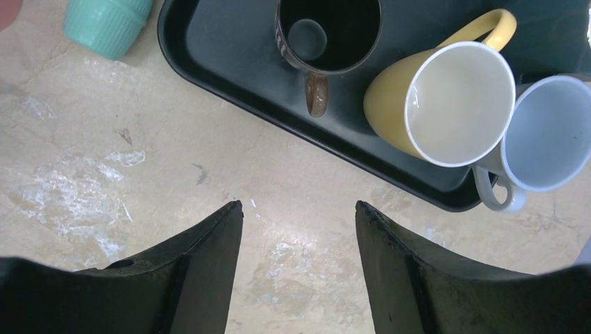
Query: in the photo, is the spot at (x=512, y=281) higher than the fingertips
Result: No.
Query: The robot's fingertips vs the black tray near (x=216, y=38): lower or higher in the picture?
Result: Lower.
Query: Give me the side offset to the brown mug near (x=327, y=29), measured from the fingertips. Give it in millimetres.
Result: 24 millimetres right.
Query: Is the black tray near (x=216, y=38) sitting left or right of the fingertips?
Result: Left.
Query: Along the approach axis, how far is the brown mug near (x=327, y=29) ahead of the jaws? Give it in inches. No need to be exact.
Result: 7 inches.
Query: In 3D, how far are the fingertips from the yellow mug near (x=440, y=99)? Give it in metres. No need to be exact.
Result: 0.19 metres.
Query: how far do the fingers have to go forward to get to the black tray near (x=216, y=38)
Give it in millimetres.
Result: 172 millimetres.
